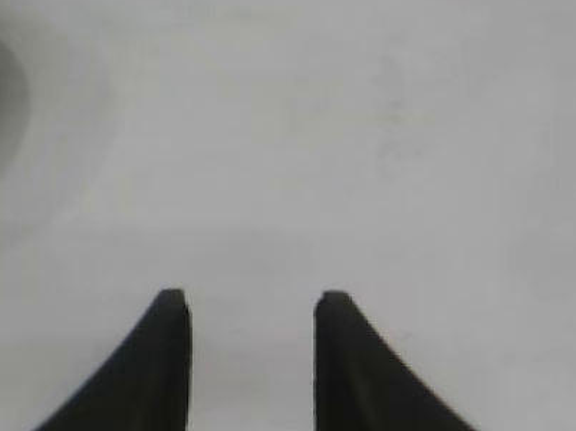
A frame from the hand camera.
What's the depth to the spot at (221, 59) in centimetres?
43.8

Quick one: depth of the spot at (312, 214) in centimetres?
37.9

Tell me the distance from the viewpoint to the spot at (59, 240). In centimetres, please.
36.5

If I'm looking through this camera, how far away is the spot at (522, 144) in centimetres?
40.9

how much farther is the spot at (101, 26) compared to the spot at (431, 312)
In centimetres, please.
9.8

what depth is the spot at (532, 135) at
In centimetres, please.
41.3

